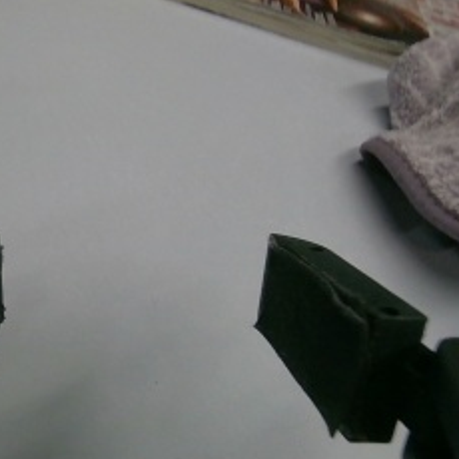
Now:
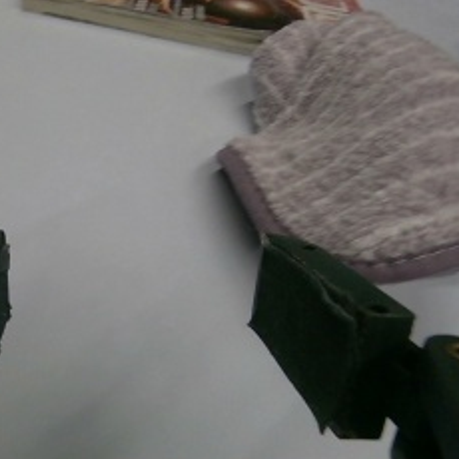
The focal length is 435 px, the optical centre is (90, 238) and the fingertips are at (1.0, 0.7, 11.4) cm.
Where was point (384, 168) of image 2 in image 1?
out of view
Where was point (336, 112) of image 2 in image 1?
out of view
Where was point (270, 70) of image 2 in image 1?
[414, 76]
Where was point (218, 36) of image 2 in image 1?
[350, 43]
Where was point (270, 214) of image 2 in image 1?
[432, 198]
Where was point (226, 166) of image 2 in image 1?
[375, 155]
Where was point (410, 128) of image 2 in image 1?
out of view
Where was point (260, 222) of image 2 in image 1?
[419, 204]
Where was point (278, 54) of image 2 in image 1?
[425, 61]
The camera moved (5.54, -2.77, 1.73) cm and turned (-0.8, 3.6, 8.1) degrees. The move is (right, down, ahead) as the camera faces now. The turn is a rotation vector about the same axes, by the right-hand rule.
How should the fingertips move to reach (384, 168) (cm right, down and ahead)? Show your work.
Same point in image 1: out of view, so can't triangulate
Depth ~ 17.1 cm
Right of the camera ~ 11.7 cm
Down from the camera ~ -2.8 cm
From the fingertips = (right, down, depth) - fingertips = (11.7, -2.8, 17.1) - (1.0, 0.7, 11.4) = (10.7, -3.5, 5.7) cm
Between the fingers? no
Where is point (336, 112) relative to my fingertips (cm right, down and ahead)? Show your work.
Same point in image 1: out of view, so can't triangulate
Depth ~ 19.9 cm
Right of the camera ~ 11.4 cm
Down from the camera ~ -5.8 cm
From the fingertips = (right, down, depth) - fingertips = (11.4, -5.8, 19.9) - (1.0, 0.7, 11.4) = (10.4, -6.5, 8.5) cm
Between the fingers? no
